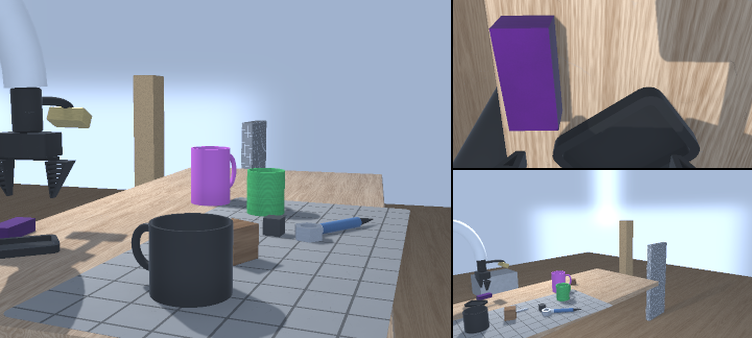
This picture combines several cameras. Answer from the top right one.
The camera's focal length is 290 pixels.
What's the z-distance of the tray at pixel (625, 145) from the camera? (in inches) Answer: 9 inches
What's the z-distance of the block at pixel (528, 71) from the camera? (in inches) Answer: 7 inches
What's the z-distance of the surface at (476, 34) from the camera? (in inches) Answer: 39 inches
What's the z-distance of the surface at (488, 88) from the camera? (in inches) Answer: 44 inches
